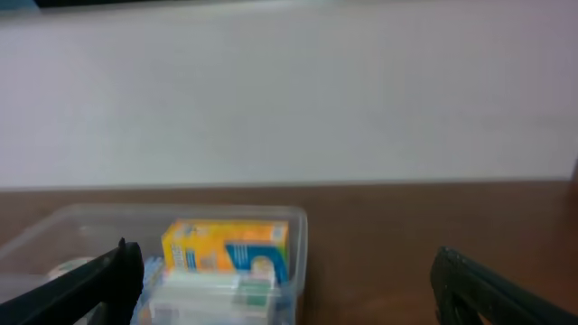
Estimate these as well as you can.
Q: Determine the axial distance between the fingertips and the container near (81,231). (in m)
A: around 0.230 m
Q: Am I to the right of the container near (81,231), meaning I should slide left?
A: yep
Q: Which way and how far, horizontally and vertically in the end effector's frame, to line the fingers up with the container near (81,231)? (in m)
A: left by 0.266 m; down by 0.168 m
